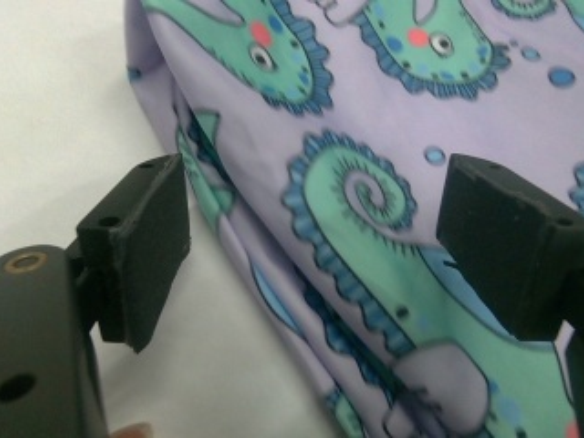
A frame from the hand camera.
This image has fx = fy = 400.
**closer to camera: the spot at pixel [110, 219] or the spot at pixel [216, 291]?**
spot at pixel [110, 219]

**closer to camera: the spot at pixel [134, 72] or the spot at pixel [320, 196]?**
spot at pixel [320, 196]

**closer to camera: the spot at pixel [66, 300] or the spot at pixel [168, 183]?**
spot at pixel [66, 300]

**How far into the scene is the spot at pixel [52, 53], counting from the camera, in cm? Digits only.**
12.4

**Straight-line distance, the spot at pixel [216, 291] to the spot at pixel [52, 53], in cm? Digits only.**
9.3

